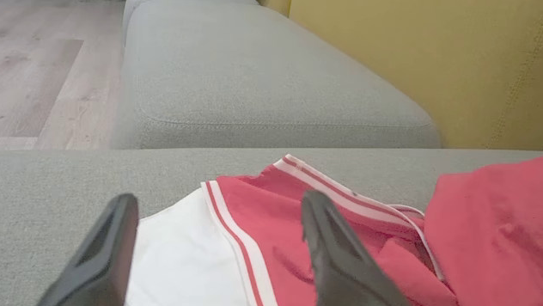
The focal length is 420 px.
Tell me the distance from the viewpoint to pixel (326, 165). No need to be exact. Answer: 480 millimetres
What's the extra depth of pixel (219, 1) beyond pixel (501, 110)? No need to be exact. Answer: 845 millimetres
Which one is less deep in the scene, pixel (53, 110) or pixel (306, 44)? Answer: Pixel (306, 44)
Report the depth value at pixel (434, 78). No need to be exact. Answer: 866 millimetres
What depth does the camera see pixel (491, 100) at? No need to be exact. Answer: 750 millimetres
